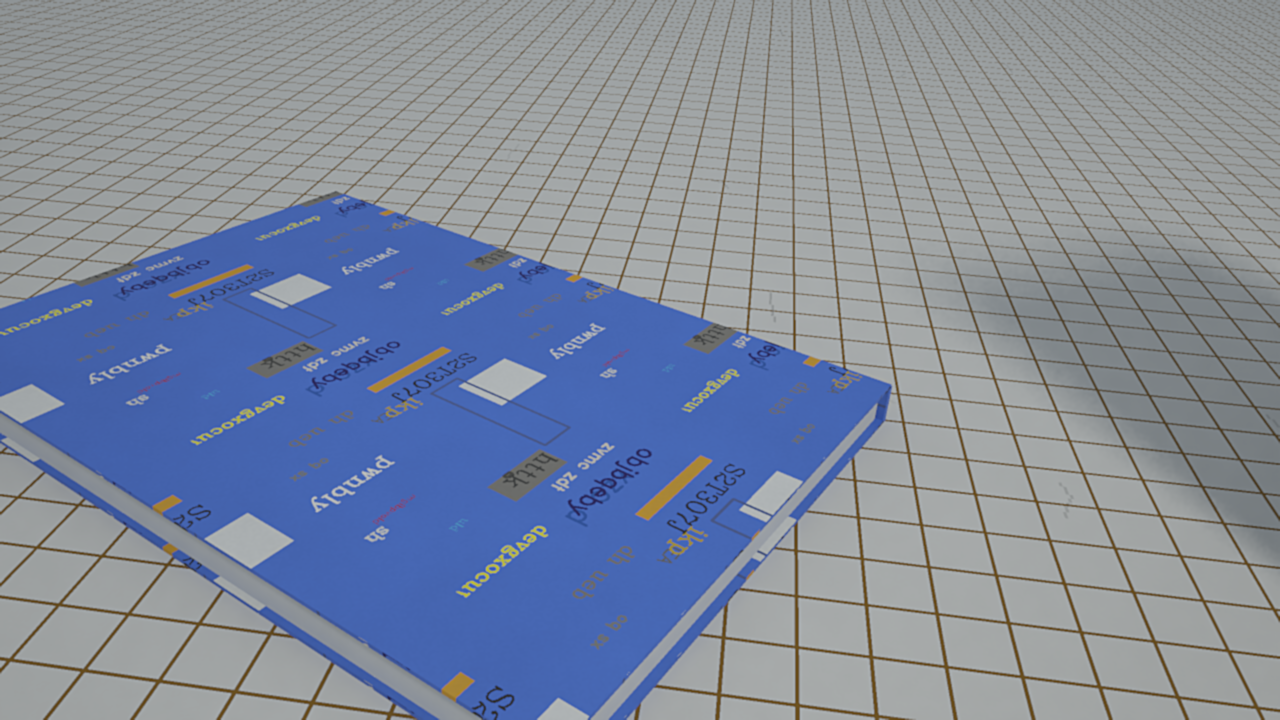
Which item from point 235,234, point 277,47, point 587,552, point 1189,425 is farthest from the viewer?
point 277,47

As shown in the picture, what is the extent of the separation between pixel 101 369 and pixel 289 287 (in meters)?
0.054

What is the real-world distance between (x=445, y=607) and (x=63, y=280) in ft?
0.630

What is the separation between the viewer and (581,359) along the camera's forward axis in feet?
0.809

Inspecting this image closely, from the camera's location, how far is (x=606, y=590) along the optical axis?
178 mm

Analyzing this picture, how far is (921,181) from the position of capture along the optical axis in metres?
0.403

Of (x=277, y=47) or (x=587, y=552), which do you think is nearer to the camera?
(x=587, y=552)

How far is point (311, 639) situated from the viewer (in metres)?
0.178

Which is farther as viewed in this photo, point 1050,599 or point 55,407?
point 55,407

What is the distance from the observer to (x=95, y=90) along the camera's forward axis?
45.3cm

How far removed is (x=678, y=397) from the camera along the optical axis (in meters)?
0.234

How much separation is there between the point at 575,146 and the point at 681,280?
130 millimetres

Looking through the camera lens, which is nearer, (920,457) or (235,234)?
(920,457)

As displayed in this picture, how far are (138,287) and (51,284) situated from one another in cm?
4.3

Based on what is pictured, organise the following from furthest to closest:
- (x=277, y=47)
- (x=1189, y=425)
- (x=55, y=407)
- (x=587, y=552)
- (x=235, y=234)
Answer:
(x=277, y=47)
(x=235, y=234)
(x=1189, y=425)
(x=55, y=407)
(x=587, y=552)

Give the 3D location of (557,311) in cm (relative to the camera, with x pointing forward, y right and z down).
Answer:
(26.8, -2.2, -1.3)

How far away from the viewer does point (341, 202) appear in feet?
1.067

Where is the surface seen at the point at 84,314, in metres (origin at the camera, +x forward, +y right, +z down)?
(0.254, -0.140, -0.011)

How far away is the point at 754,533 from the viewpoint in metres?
0.193

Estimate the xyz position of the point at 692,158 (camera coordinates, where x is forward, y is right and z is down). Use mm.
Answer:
(414, 22, -83)

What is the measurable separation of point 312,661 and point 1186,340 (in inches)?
10.04

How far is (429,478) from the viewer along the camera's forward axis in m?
0.203

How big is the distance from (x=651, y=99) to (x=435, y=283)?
24.0 centimetres
